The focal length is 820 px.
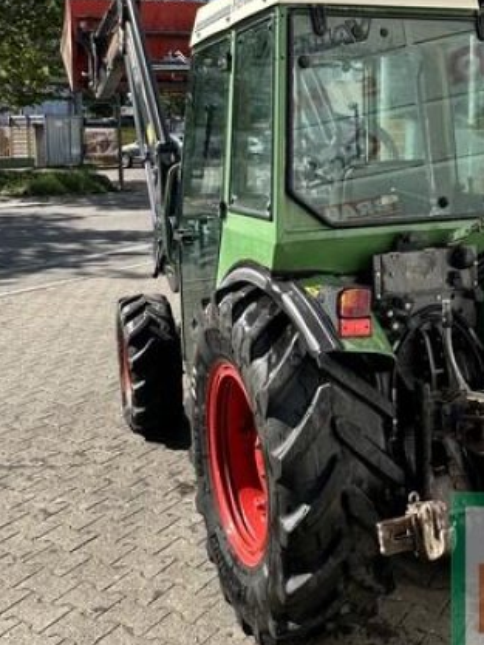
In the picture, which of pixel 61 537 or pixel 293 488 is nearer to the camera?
pixel 293 488

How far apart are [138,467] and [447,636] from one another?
2196mm

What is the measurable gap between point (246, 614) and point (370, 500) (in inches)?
27.9

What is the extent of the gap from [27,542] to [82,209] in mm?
16163

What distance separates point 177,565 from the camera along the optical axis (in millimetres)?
3836

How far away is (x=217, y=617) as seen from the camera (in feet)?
11.2

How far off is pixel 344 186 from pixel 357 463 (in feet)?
3.45

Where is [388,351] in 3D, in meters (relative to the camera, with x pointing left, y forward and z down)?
(-0.51, 2.85, 0.10)

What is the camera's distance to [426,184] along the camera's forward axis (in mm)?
3244

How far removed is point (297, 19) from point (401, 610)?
7.73ft

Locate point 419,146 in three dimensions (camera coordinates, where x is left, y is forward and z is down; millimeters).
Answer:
(-719, 3236, -712)

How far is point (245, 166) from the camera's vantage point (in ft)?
11.1

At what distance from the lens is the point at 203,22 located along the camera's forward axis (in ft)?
12.9

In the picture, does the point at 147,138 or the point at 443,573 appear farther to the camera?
the point at 147,138

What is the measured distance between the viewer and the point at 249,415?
3.46 meters

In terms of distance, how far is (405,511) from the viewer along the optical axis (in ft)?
9.43

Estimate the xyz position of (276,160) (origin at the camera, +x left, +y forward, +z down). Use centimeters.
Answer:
(-13, 305, -61)

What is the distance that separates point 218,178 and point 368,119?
85 cm

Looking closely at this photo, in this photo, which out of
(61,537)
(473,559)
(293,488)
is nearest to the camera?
(293,488)

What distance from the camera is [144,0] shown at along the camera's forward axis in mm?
6480

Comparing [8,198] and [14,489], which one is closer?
[14,489]

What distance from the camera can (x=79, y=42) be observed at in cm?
708

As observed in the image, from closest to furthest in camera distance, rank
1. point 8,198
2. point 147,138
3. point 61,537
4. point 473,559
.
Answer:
1. point 473,559
2. point 61,537
3. point 147,138
4. point 8,198
